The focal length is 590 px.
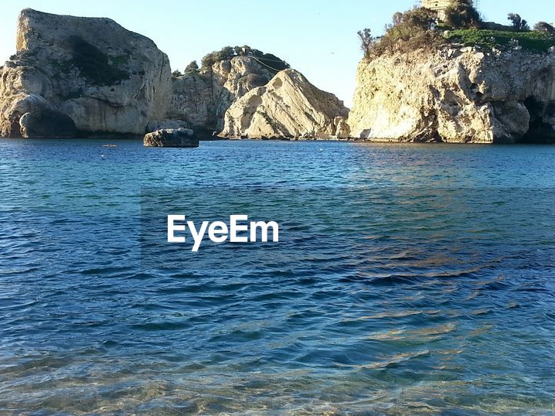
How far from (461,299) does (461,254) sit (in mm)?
4550

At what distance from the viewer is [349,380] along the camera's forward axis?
708 cm

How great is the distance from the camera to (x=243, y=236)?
18.3 meters

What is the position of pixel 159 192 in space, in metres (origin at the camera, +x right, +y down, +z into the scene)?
(-6.12, -0.76, 30.69)

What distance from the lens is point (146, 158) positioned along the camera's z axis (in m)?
62.3

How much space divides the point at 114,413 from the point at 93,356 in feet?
6.47

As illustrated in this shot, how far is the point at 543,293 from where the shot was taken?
37.9ft

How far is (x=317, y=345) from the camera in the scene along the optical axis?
8371 millimetres

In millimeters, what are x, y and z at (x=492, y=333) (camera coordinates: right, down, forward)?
(3370, 1968, 9042)

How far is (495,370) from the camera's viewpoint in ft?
24.5

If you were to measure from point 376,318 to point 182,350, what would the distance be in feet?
11.1

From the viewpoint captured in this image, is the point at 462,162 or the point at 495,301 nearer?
the point at 495,301

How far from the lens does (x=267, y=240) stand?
17.3m

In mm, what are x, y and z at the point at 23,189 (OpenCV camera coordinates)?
(-13115, -914, 30650)

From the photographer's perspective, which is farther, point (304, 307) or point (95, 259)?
point (95, 259)

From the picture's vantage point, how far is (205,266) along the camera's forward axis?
14.0 meters

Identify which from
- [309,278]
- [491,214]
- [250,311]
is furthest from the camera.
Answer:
[491,214]

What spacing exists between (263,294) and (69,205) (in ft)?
53.8

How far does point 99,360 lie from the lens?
769 centimetres

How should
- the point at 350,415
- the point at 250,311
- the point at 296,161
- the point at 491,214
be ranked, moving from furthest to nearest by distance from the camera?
the point at 296,161 → the point at 491,214 → the point at 250,311 → the point at 350,415

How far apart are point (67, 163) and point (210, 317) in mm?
46108

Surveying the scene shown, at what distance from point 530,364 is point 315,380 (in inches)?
118

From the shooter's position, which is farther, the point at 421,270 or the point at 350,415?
the point at 421,270
